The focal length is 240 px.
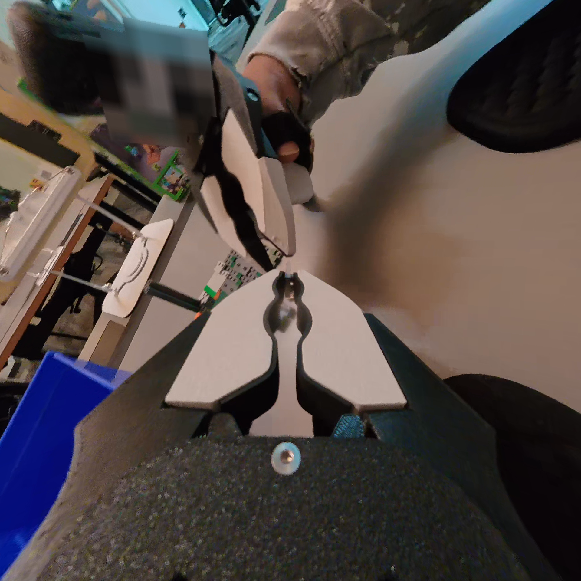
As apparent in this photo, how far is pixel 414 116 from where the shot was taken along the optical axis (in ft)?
0.875

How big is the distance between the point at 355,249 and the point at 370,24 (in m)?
0.174

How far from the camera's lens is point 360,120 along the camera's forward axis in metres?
0.313

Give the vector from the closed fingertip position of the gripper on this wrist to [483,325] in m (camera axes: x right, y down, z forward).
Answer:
(0.131, 0.033, 0.020)

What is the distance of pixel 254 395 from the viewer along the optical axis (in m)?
0.068

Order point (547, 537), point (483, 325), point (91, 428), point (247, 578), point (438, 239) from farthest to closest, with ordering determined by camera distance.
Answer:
point (438, 239) > point (483, 325) > point (547, 537) > point (91, 428) > point (247, 578)

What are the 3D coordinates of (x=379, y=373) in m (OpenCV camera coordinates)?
(0.026, 0.024, 0.072)

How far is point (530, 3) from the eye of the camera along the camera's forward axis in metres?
0.239

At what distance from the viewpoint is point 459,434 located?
58 mm

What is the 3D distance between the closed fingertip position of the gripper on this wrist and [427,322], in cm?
11.6

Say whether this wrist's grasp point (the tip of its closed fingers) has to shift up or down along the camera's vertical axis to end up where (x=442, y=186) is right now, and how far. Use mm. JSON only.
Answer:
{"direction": "up", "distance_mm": 83}

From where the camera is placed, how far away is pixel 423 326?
184mm

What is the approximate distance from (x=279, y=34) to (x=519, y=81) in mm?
194

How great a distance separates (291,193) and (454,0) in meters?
0.211

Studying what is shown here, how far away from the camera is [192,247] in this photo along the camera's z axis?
435 millimetres

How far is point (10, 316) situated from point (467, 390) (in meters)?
2.098

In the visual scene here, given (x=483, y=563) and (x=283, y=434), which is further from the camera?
(x=283, y=434)

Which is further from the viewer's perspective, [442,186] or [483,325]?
[442,186]

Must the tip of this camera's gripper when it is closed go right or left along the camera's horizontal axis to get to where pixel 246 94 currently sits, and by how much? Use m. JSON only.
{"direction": "left", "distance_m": 0.024}

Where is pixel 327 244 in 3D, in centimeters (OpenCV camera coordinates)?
(4.1, -5.0, 26.5)

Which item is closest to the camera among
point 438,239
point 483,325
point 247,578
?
point 247,578

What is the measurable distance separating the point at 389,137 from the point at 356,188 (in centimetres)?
6.9

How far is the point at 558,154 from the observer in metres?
0.178

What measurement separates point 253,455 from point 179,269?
16.83 inches

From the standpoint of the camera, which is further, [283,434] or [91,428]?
[283,434]

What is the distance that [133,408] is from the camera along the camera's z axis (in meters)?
0.061

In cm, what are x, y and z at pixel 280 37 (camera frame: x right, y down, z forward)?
(-0.8, -19.6, 18.8)
